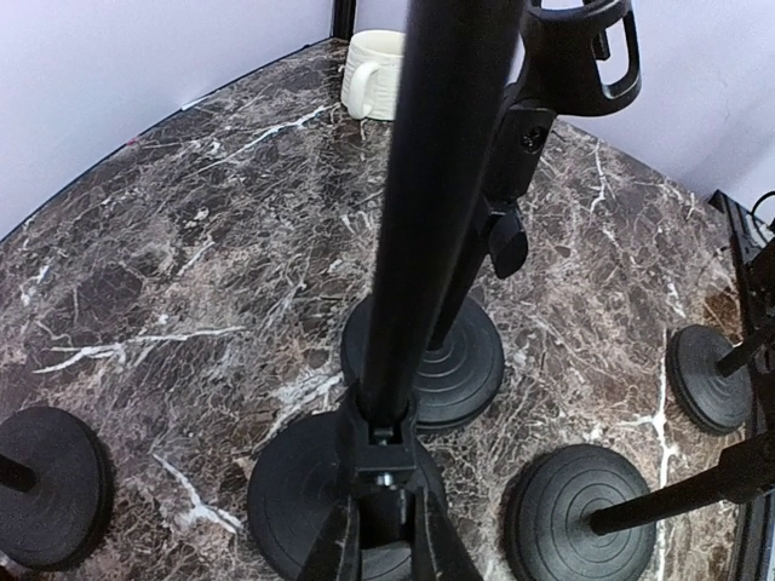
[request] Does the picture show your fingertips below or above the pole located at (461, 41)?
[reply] The fingertips appear below the pole located at (461, 41) in the picture.
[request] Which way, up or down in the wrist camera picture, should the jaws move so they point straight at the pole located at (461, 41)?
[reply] That's a move up.
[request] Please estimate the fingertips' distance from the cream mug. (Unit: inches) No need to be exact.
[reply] Around 17 in, I'd say.
